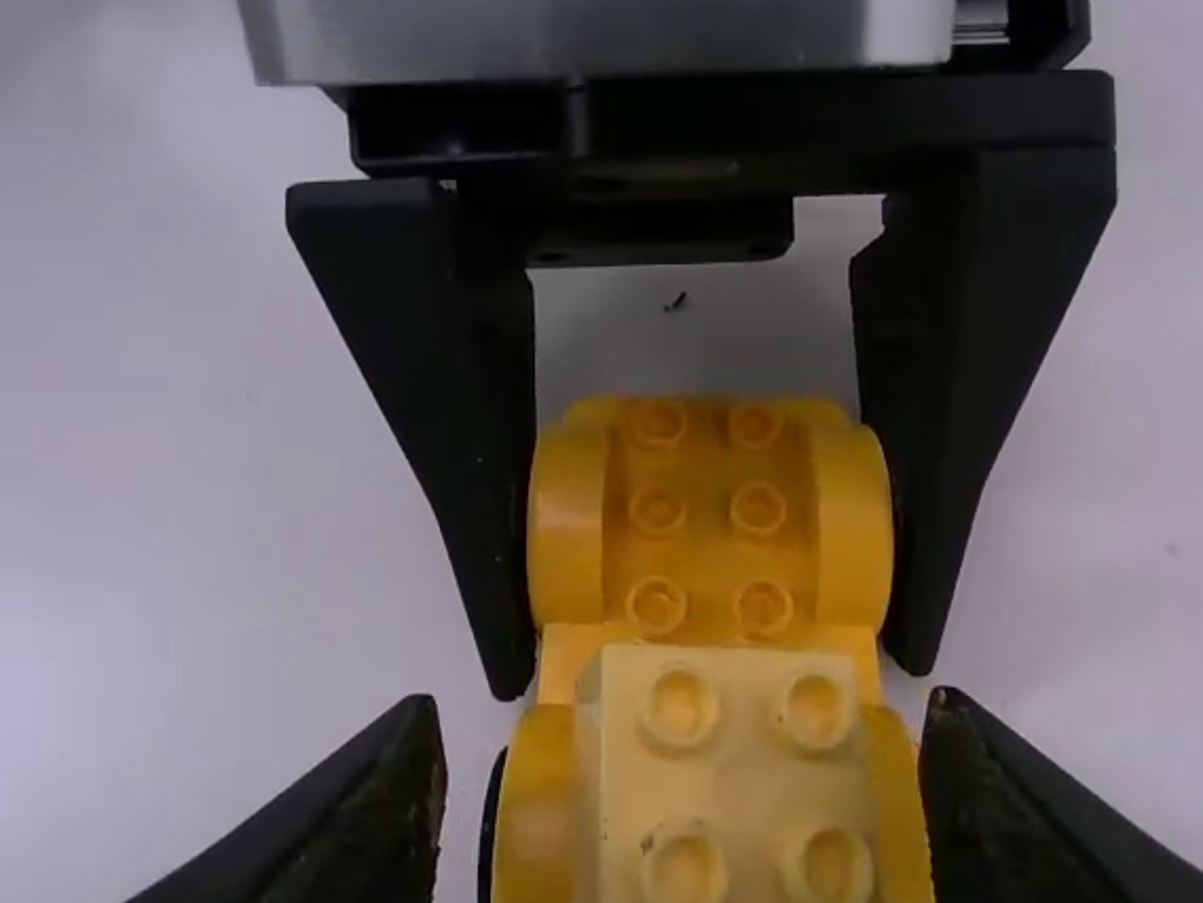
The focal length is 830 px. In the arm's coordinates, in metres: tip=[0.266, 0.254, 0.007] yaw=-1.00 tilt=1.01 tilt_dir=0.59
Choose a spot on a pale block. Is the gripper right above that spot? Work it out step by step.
Pale block: pixel (732, 783)
Going straight down, the gripper lands at: (685, 738)
Gap right in the picture ≈ 0.005 m
Gap up in the picture ≈ -0.005 m
Picture right, in the arm's axes = (cos(yaw), sin(yaw)) = (cos(-1.00), sin(-1.00)) = (0.540, -0.841)
Picture up, in the arm's axes = (-sin(yaw), cos(yaw)) = (0.841, 0.540)
Move = gap right × picture right + gap up × picture up = 0.005 × (0.540, -0.841) + (-0.005) × (0.841, 0.540) = (-0.002, -0.007) m
Target = tip + move = (0.266, 0.254) + (-0.002, -0.007) = (0.264, 0.247) m
Length of the move = √((-0.002)² + (-0.007)²) = 0.007 m
Lined up (within 0.02 m)? 0.007 < 0.02, so yes
